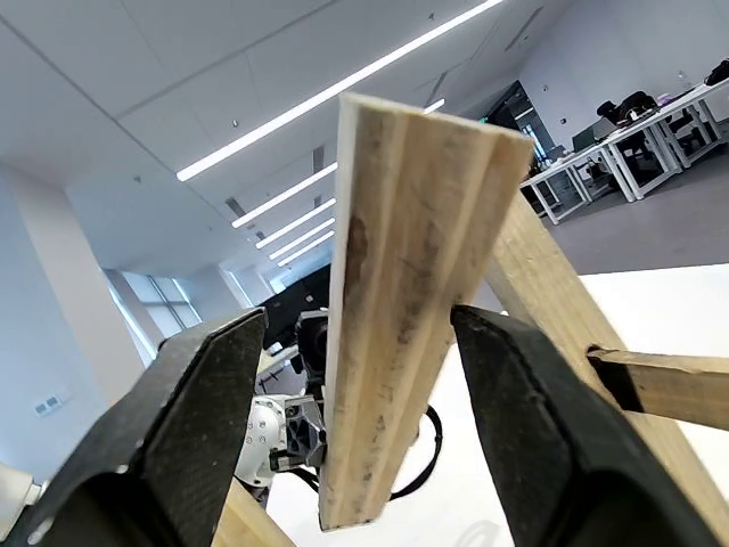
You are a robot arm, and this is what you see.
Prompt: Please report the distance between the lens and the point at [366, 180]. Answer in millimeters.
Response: 79 millimeters

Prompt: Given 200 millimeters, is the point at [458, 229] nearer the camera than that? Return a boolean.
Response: true

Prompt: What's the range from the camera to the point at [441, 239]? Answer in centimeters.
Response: 8.7 centimeters

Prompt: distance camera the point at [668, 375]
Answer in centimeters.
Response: 12.7 centimeters

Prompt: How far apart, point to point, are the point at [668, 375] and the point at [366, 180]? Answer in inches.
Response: 5.3 inches

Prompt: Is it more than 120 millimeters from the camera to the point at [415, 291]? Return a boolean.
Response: false

